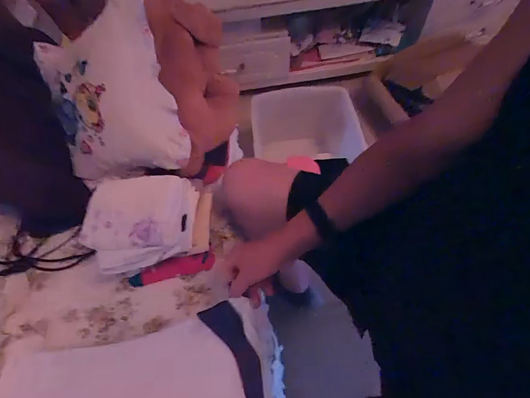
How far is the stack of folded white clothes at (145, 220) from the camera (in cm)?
60.4
